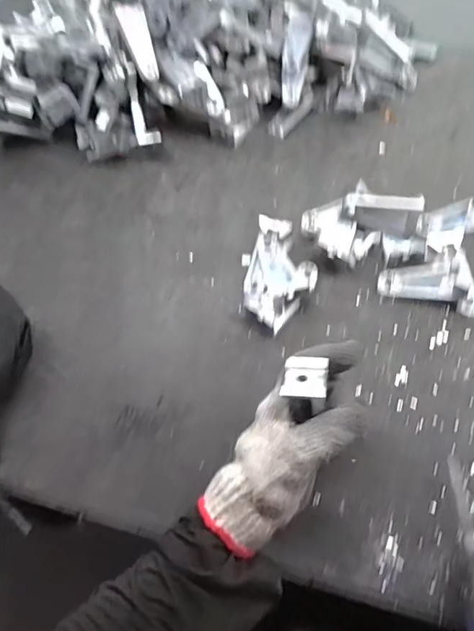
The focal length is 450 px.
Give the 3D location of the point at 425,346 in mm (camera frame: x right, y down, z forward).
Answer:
(205, 33, 479)

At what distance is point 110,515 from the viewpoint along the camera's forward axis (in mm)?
446

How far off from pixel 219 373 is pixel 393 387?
18.3 cm

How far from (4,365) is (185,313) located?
0.19 metres

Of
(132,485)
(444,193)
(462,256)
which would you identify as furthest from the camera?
(444,193)

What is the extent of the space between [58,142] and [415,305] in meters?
0.58

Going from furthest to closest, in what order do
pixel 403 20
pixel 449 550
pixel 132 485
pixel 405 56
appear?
pixel 403 20
pixel 405 56
pixel 132 485
pixel 449 550

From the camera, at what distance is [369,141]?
0.63m

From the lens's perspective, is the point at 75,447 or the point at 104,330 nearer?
the point at 75,447

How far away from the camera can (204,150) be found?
66.1cm

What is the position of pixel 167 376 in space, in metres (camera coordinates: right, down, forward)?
(-0.072, 0.063, 0.502)

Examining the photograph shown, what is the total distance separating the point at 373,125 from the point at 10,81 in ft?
1.72

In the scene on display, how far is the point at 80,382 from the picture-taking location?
1.668 ft

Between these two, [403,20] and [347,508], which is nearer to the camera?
[347,508]

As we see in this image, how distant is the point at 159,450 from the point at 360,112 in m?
0.54

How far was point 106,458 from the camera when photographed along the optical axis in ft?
1.54

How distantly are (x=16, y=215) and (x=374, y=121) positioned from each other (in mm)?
528

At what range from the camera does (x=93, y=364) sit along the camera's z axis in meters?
0.52

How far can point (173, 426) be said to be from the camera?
477mm

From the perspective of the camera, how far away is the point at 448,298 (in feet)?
1.60

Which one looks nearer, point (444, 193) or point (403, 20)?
point (444, 193)

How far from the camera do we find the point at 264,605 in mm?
368

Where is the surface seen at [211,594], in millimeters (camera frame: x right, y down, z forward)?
(-16, 199, 347)
